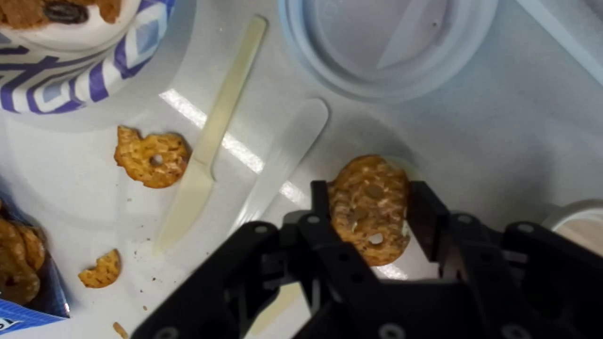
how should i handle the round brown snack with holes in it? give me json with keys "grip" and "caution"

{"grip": "hold it gently by its edges", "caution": "it looks crunchy, so squeezing hard could break it"}

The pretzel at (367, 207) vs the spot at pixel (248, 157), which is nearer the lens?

the pretzel at (367, 207)

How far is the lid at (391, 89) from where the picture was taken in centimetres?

17.1cm

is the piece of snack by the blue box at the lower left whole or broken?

it's broken, just a small fragment lying on the surface.

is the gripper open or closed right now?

closed around a snack

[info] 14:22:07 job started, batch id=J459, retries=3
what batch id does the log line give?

J459

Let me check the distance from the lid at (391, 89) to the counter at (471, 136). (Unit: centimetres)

5.0cm

